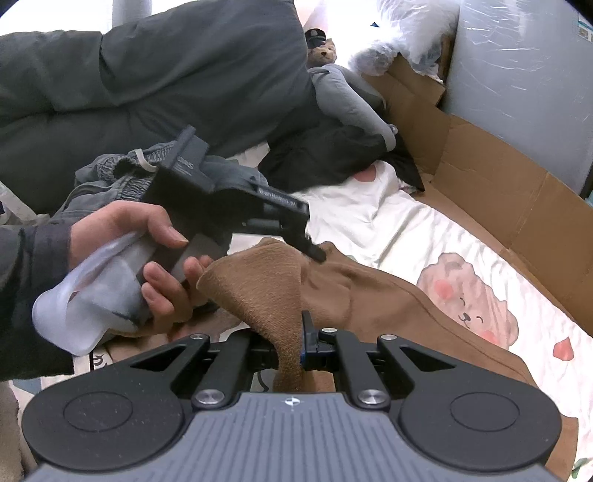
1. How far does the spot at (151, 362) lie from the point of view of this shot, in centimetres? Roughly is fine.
7 centimetres
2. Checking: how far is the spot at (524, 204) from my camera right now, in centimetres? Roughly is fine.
46 centimetres
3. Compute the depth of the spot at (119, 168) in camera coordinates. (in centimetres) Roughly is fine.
37 centimetres
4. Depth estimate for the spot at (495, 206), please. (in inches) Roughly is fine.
21 inches
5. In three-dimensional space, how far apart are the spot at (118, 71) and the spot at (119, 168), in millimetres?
242 millimetres
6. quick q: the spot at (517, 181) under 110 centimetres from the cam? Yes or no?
yes
